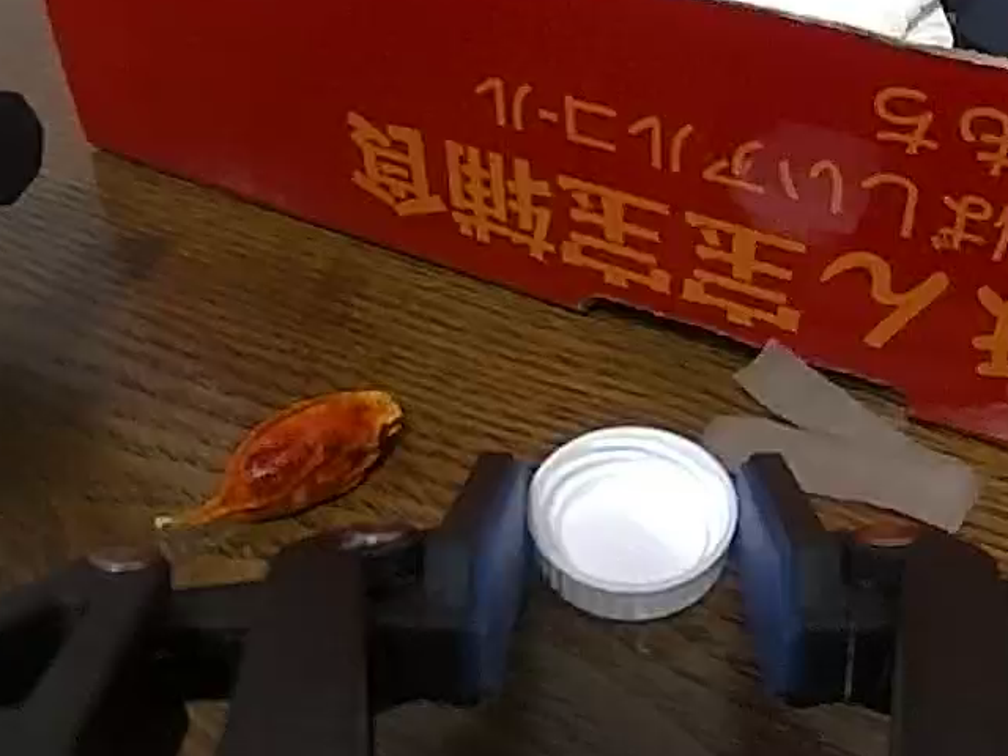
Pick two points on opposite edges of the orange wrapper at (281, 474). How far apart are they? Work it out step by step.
Real size ≈ 1.5 cm
Opposite edges: (260, 424), (299, 515)
Size in the image = sqrt((299 - 260)^2 + (515 - 424)^2) = 99 px
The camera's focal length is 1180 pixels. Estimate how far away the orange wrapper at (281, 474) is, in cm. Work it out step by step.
Depth = focal length * real size / size in the image = 1180 * 1.5 / 99 = 17.9 cm
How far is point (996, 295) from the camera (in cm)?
16.4
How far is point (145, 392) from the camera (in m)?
0.19
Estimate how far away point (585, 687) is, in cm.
15.0
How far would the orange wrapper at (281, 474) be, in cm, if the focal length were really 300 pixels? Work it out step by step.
Depth = focal length * real size / size in the image = 300 * 1.5 / 99 = 4.5 cm
